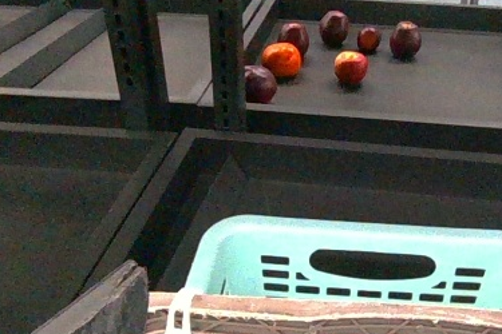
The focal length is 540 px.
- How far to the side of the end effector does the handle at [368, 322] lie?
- 0.5 inches to the right
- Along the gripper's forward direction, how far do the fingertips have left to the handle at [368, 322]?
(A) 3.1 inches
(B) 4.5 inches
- (A)
